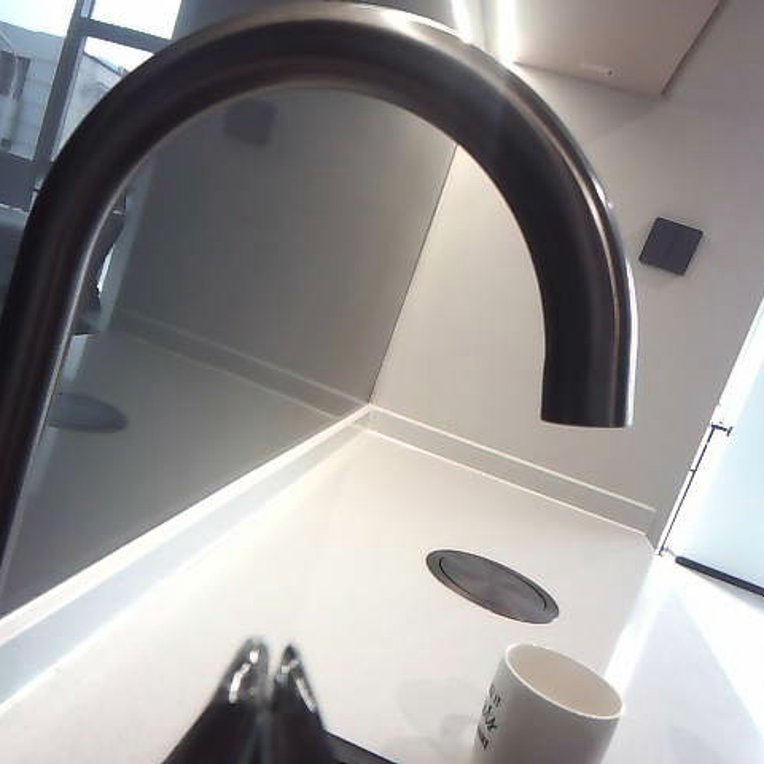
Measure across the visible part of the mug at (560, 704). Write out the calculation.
True size ≈ 9.4 cm
Opposite edges: (484, 704), (621, 704)
Size in pixels = 621 - 484 = 137 px
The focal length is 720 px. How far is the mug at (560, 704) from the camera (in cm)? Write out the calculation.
Depth = focal length · true size / size in pixels = 720 · 9.4 / 137 = 49.4 cm
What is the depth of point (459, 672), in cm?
65.9
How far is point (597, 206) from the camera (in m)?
0.20
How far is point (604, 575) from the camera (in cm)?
104.4
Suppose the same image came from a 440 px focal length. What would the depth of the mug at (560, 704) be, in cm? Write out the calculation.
Depth = focal length · true size / size in pixels = 440 · 9.4 / 137 = 30.2 cm
